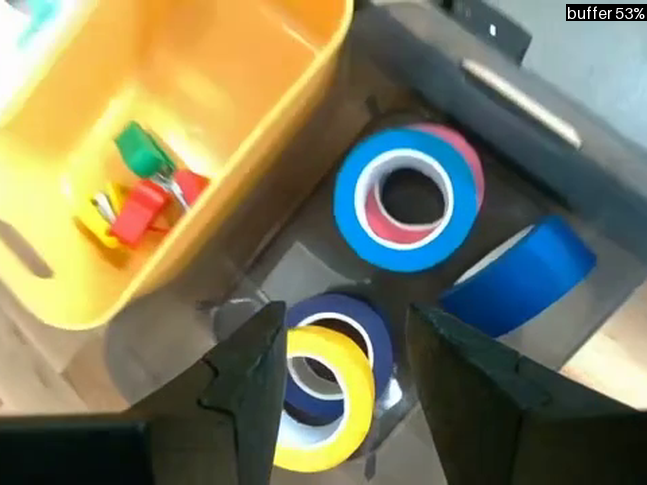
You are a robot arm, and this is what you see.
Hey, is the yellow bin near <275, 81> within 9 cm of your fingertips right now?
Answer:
no
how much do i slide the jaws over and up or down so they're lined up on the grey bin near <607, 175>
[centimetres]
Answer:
10.1 cm right / 2.2 cm up
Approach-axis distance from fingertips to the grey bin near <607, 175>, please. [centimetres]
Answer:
6.5 cm
